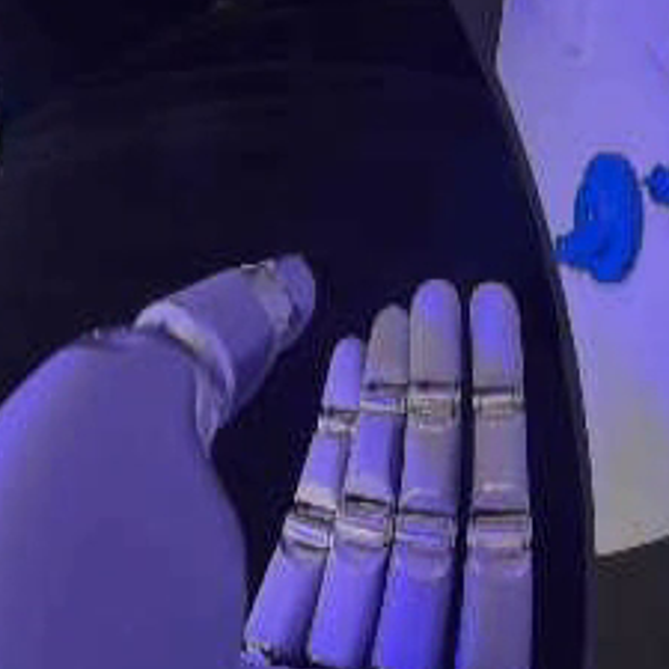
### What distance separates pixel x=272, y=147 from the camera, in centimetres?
88.6 cm

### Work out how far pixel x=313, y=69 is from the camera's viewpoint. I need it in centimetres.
97.2 cm

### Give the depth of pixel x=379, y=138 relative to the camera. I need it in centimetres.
86.2 cm

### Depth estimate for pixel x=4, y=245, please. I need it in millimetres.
927 mm

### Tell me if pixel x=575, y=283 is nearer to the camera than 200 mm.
no

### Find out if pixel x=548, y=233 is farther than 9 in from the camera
yes

